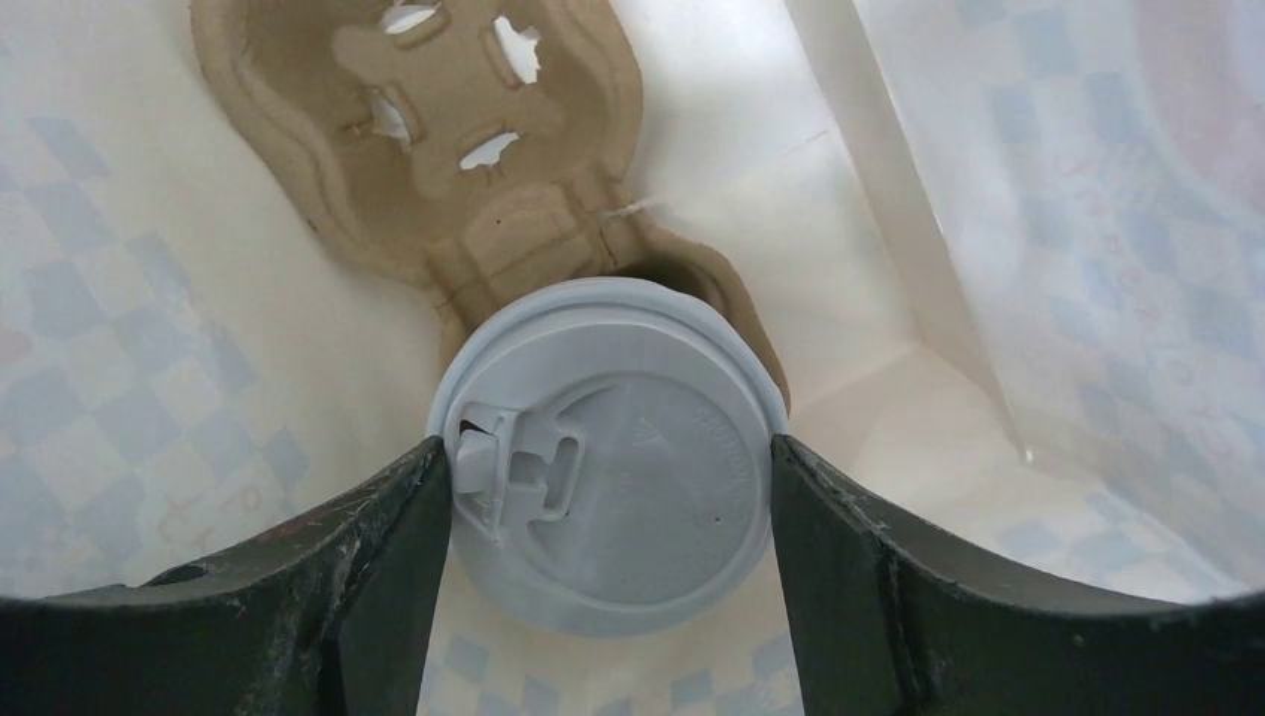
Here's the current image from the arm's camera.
(1) What depth would a depth sensor at the camera report for the pulp carrier, in cm? Roughly is fine. Just the number.
Solution: 22
(2) Wider than 4 cm? I mean the coffee cup.
Solution: yes
(3) What's the distance between the coffee cup located at [612, 457] and the pulp carrier located at [448, 149], in cm? Roughly is fine. Just the number.
Solution: 14
